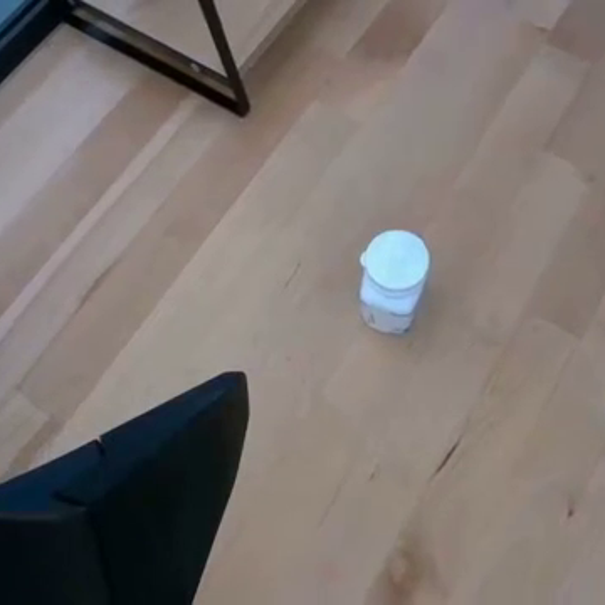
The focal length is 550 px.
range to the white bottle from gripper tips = 22.3 cm
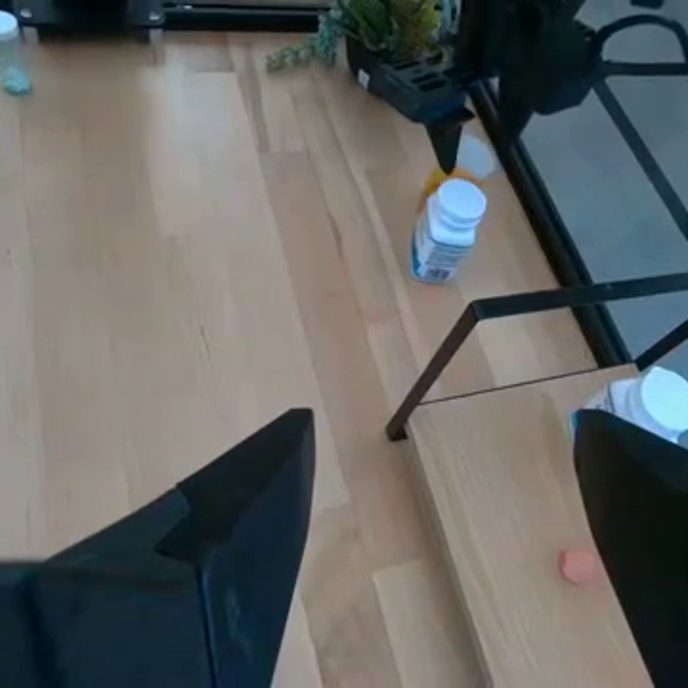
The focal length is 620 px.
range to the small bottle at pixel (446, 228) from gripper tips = 38.5 cm
